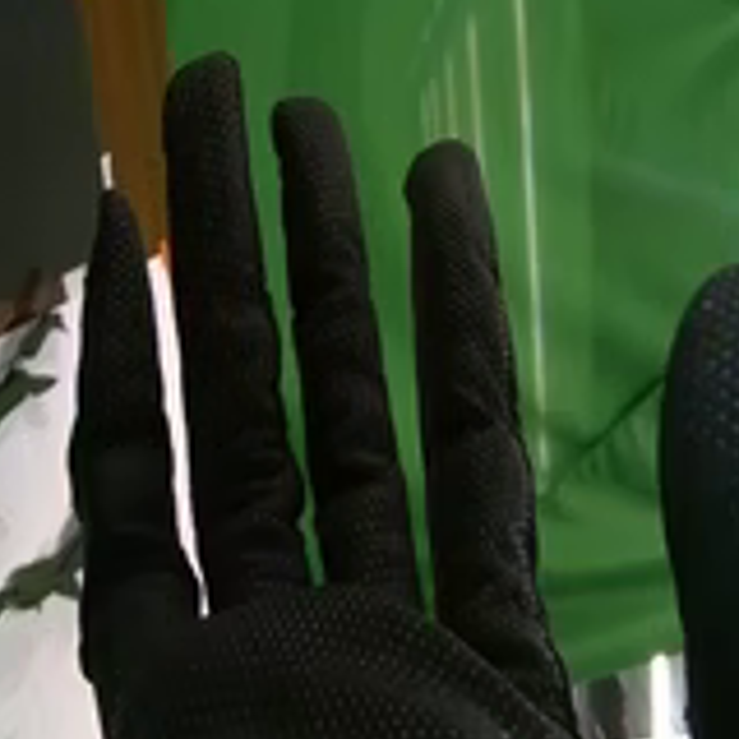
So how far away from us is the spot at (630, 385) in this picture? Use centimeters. 130.6 centimeters from the camera.
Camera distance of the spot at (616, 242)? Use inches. Depth: 50.0 inches.
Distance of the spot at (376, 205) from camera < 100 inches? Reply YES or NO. YES
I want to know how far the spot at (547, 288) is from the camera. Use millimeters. I'd estimate 1278 millimeters.
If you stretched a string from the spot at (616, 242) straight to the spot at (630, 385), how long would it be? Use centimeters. Close to 19.8 centimeters.
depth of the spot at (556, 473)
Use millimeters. Looks like 1320 millimeters.
